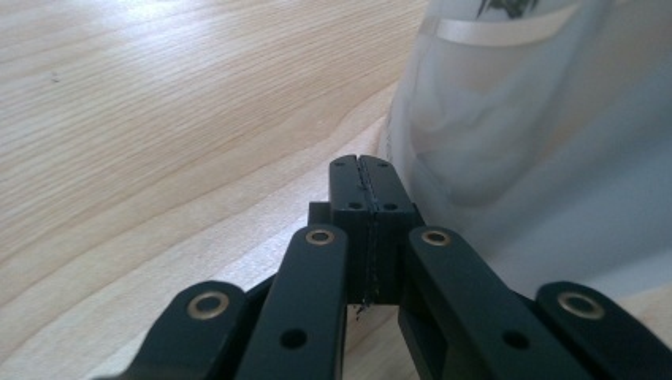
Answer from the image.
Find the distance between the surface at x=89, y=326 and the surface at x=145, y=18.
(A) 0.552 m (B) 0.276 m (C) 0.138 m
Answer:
C
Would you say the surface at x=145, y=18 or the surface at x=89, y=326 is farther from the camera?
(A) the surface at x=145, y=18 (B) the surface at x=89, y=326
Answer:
A
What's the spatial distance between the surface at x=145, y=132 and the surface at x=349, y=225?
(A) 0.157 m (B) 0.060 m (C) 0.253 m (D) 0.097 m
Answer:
D
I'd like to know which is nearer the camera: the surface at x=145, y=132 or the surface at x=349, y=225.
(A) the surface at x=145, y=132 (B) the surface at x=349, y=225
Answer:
B
